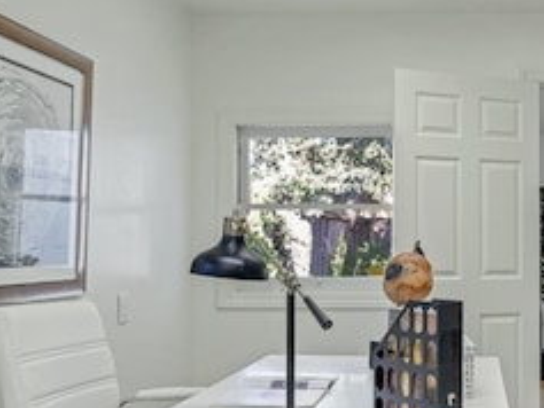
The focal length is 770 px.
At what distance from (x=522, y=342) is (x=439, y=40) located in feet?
5.36

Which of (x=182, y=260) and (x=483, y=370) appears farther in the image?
(x=182, y=260)

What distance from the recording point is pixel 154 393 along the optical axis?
8.15 ft

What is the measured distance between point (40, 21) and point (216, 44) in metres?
1.53

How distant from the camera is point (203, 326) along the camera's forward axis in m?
4.20

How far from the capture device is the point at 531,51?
387cm

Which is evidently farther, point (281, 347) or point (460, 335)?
point (281, 347)

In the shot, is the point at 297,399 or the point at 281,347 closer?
the point at 297,399

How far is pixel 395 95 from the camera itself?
12.1 feet

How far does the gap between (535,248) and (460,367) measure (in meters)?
2.34

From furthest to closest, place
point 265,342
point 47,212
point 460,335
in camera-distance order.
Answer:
point 265,342 → point 47,212 → point 460,335

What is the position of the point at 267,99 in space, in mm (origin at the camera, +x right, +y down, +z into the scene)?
(-4, -548, 4195)

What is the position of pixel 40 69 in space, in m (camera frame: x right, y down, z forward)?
(-0.74, -0.44, 2.78)

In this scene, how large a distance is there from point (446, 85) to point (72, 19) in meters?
1.69

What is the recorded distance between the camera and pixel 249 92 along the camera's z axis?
422cm

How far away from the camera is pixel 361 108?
4.06 metres

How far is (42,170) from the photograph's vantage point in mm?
2789

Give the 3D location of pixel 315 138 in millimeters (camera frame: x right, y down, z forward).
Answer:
(250, -351, 4227)

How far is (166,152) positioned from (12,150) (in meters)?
1.34

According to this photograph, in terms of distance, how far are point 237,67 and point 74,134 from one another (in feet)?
4.73

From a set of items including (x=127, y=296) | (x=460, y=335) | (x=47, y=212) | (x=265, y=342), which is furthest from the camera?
(x=265, y=342)

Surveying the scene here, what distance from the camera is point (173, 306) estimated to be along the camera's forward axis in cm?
397

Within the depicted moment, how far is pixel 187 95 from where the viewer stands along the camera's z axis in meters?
4.23
